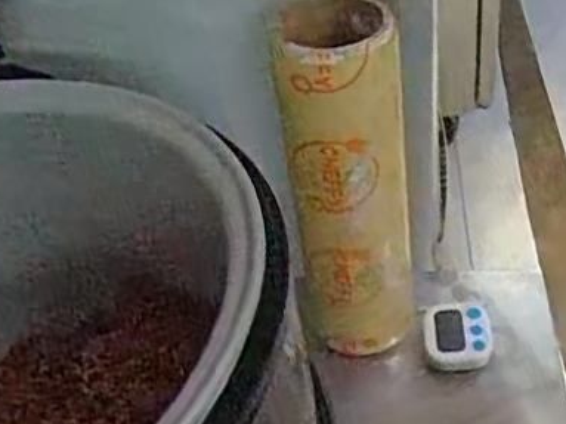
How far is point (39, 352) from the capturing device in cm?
66.0

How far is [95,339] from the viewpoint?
65.7cm

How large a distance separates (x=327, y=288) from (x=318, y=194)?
0.114 metres

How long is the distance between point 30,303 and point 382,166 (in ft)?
0.908

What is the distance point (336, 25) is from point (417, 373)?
30.8 cm

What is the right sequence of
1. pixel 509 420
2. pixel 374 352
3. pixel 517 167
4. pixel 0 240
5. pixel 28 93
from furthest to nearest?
1. pixel 517 167
2. pixel 374 352
3. pixel 509 420
4. pixel 0 240
5. pixel 28 93

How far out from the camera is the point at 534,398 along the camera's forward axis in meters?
0.695

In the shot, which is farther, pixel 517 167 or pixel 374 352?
pixel 517 167

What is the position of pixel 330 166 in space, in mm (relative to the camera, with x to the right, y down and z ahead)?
(35, -34, 616)

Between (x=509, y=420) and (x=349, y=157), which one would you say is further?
(x=509, y=420)

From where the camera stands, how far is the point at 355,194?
62.8cm

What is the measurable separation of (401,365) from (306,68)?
0.308 metres

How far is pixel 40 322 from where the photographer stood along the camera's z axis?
650 millimetres

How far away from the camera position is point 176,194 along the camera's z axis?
0.572m

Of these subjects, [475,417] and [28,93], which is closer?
[28,93]

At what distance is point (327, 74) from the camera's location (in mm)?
558

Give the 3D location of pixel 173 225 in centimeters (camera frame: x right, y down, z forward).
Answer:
(-7.5, 0.9, 59.6)

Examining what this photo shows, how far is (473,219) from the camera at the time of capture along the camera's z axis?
206.9 cm

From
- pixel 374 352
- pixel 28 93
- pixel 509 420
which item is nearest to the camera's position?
pixel 28 93

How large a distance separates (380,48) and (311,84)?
0.175 feet

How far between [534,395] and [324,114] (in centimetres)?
31.4

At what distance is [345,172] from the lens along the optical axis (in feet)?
2.031

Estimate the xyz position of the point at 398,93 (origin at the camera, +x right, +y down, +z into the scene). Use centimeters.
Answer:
(8.2, -8.4, 58.5)
